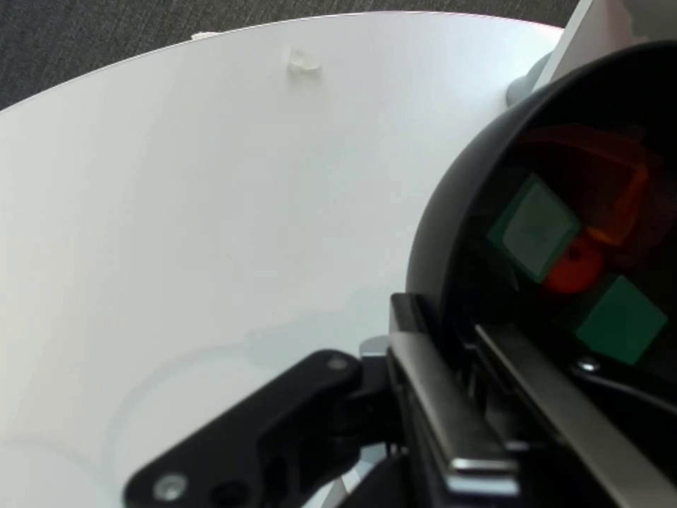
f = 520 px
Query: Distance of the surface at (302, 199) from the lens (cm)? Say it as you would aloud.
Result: twenty-seven centimetres
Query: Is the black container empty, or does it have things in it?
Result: It has things in it
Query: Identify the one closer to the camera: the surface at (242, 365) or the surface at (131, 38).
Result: the surface at (242, 365)
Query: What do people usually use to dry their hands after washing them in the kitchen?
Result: A towel
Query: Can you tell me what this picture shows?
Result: A metal-and-black gripper reaches over the rim of a black bowl holding green blocks and red-orange items, on a white table with a curved edge above a dark grey carpet.
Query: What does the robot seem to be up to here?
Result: It seems to be picking up or dropping off small colourful objects at a dark container.
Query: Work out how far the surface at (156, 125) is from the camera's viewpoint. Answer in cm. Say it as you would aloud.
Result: twenty-five centimetres
